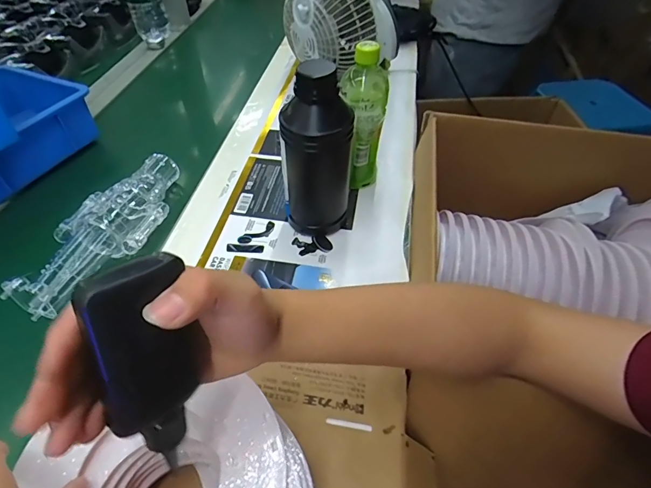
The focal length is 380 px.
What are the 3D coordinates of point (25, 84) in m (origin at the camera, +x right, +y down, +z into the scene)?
(-0.566, -0.299, 0.681)

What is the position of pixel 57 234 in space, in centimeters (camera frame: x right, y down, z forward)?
(-36.4, -1.3, 49.5)

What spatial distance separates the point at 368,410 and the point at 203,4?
1307 millimetres

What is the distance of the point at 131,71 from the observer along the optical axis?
2.974 feet

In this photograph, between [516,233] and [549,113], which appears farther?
[549,113]

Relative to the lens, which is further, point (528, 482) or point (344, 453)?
point (528, 482)

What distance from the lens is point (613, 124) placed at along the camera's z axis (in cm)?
133.4

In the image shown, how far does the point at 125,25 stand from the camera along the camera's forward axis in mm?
1022

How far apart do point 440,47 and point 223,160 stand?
2.418 feet

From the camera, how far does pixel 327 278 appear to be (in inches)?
19.37

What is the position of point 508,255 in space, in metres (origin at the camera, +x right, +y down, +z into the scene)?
(0.246, 0.015, 0.541)

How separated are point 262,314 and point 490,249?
16.46 inches

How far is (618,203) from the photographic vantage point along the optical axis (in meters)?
0.649

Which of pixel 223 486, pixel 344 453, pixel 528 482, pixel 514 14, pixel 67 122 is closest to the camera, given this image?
pixel 223 486

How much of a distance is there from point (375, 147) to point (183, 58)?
798mm

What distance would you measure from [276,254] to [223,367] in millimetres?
278

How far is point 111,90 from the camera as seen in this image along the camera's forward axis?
0.864m

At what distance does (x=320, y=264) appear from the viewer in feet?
1.668

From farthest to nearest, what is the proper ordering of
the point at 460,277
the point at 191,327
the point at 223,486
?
the point at 460,277, the point at 223,486, the point at 191,327

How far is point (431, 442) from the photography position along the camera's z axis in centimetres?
40.9

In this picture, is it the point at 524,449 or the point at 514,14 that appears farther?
the point at 514,14

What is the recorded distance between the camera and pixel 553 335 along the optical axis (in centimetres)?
32.4

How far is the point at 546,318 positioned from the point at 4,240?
78.9 centimetres
